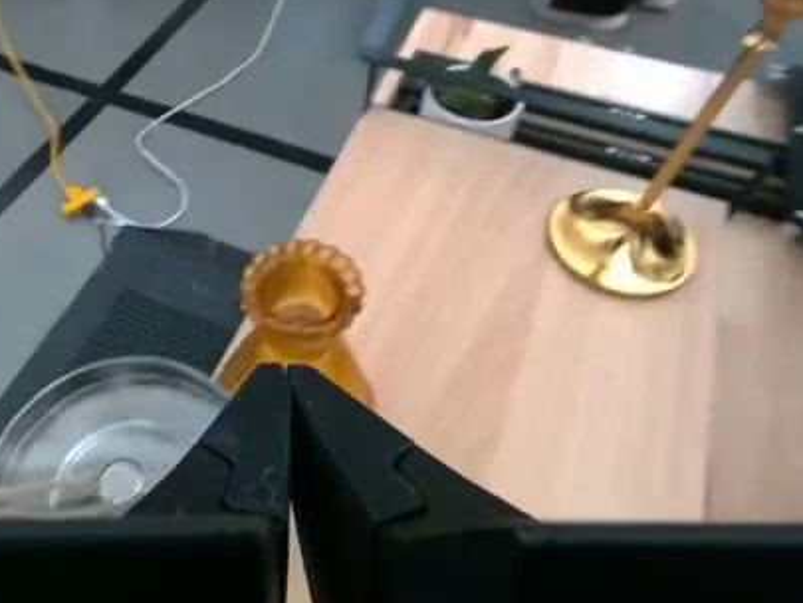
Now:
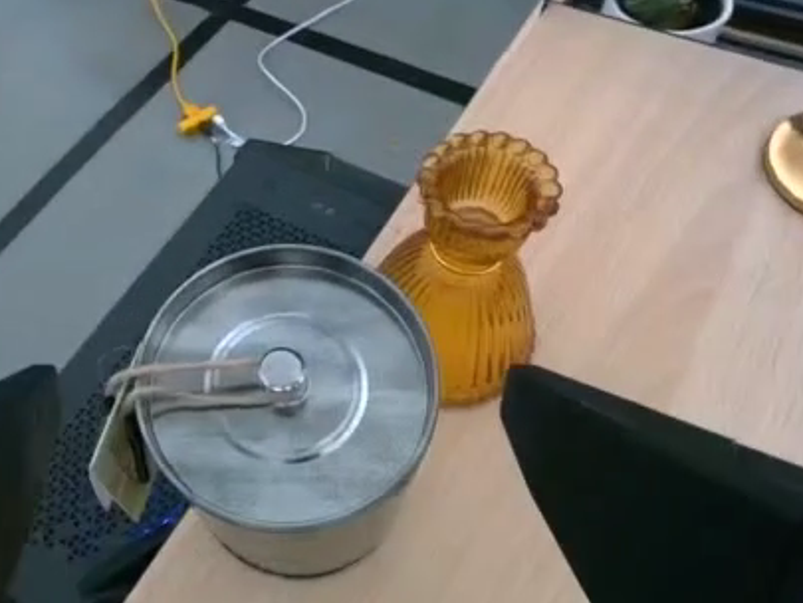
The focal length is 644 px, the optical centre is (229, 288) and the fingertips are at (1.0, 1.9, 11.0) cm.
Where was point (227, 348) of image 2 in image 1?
[71, 462]
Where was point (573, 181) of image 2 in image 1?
[399, 265]
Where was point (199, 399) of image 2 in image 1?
[45, 516]
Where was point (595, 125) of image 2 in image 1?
[414, 214]
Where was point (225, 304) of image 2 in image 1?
[69, 418]
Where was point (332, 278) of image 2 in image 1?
[170, 384]
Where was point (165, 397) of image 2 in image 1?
[11, 518]
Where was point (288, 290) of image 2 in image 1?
[129, 398]
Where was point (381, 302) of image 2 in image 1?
[216, 402]
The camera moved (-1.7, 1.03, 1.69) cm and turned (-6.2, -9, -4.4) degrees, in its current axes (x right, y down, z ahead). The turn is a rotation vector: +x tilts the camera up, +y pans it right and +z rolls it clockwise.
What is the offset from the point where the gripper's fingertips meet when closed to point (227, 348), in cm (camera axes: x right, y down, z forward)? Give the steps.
Match in image 1: (71, 462)
Lens distortion: small
With the camera's turn undone = (71, 462) rotated by (6.2, 9, 4.4) degrees = (168, 377)
Shift in x = 168 - 227 = -59 px
Pixels from centre = 168 - 229 = -61 px
Depth = (focal length × move right - pixels from centre × move ahead) / shift = (644 × (-1.7) - (-61) × 1.69) / (-59) = (-1094.8 - (-103.09)) / (-59) = -991.71 / (-59) = 16.8 cm
Right of the camera = (x - centre x) × depth / focal length = (227 - 229) × 16.8 / 644 = -0.1 cm
Down from the camera = (y - centre y) × depth / focal length = (348 - 288) × 16.8 / 644 = 1.6 cm
Offset = (right, down, depth) - fingertips = (-0.1, 1.6, 16.8) - (1.0, 1.9, 11.0) = (-1.1, -0.3, 5.8) cm
Between the fingers? no
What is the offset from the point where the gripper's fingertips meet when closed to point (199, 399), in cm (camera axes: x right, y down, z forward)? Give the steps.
Match in image 1: (45, 516)
Lens distortion: small
With the camera's turn undone = (45, 516) rotated by (6.2, 9, 4.4) degrees = (141, 424)
Shift in x = 141 - 199 = -58 px
Pixels from centre = 141 - 229 = -88 px
Depth = (focal length × move right - pixels from centre × move ahead) / shift = (644 × (-1.7) - (-88) × 1.69) / (-58) = (-1094.8 - (-148.72)) / (-58) = -946.08 / (-58) = 16.3 cm
Right of the camera = (x - centre x) × depth / focal length = (199 - 229) × 16.3 / 644 = -0.8 cm
Down from the camera = (y - centre y) × depth / focal length = (399 - 288) × 16.3 / 644 = 2.8 cm
Offset = (right, down, depth) - fingertips = (-0.8, 2.8, 16.3) - (1.0, 1.9, 11.0) = (-1.8, 0.9, 5.3) cm
Between the fingers? no
